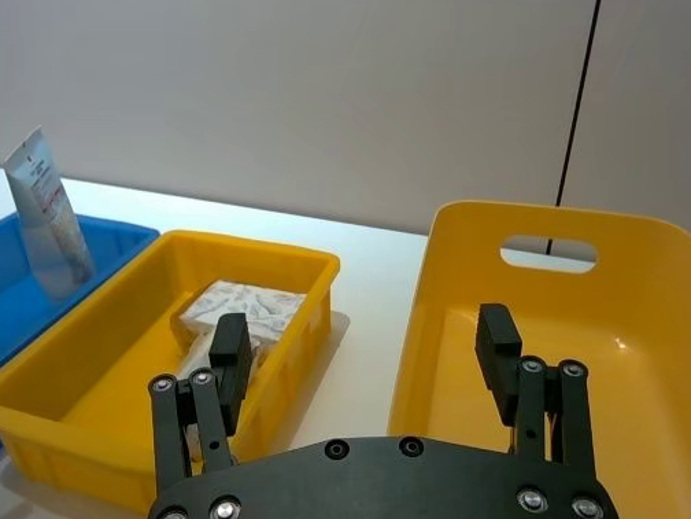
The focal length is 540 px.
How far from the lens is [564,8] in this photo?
1.462 feet

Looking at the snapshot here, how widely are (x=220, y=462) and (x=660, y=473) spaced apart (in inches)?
13.84

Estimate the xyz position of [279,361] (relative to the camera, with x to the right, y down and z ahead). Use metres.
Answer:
(-0.044, 0.068, 0.360)

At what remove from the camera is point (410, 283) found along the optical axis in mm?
558

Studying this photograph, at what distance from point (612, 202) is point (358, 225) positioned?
0.907ft

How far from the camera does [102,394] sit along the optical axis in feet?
1.40

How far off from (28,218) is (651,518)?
0.50 metres

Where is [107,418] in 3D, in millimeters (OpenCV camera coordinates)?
(-180, 120, 408)

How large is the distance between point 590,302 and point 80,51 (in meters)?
0.63

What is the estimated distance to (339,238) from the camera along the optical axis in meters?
0.63

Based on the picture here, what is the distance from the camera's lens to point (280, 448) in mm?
387

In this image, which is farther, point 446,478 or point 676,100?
point 676,100

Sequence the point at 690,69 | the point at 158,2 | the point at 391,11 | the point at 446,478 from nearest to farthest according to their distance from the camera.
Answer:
the point at 446,478 → the point at 690,69 → the point at 391,11 → the point at 158,2

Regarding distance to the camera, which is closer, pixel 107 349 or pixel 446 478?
pixel 446 478

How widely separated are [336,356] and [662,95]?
361 millimetres

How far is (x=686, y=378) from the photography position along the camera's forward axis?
1.256ft

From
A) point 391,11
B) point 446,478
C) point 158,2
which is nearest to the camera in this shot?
point 446,478

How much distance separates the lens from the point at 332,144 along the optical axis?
60.6 cm

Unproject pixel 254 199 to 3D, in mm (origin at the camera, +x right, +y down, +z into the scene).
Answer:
(-117, -77, 691)

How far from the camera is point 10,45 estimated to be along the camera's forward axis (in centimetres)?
65.9

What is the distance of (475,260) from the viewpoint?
0.49 m

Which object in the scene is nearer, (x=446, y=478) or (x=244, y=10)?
(x=446, y=478)

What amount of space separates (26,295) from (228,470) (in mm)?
510
